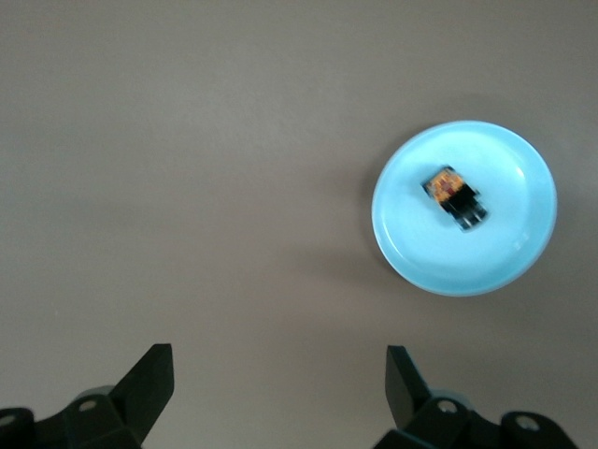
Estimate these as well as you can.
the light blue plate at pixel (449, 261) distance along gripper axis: 0.247 metres
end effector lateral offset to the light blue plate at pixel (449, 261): 0.178 metres to the right
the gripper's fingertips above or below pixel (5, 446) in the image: above
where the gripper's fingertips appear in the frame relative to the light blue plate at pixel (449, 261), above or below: below
